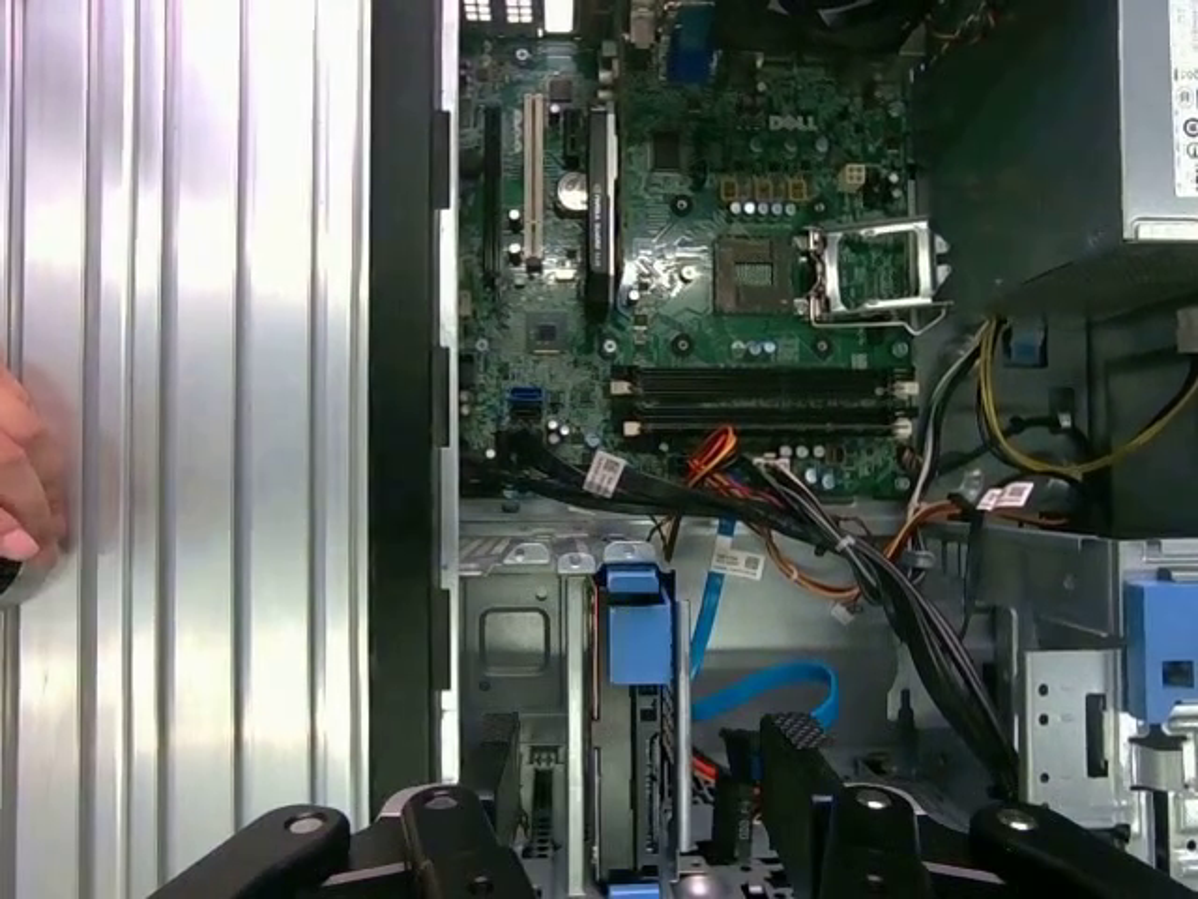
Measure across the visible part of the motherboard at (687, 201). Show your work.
Physical size ≈ 20.8 cm
Edges: (687, 51), (687, 454)
Apparent size = 454 − 51 = 403 px
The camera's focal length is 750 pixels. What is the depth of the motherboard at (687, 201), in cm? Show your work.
Distance from the camera = focal length × physical size / apparent size = 750 × 20.8 / 403 = 38.7 cm
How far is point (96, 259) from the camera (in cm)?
39.3
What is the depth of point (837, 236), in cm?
39.0
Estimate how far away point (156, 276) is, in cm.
39.4
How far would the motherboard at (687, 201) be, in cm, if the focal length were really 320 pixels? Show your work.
Distance from the camera = focal length × physical size / apparent size = 320 × 20.8 / 403 = 16.5 cm
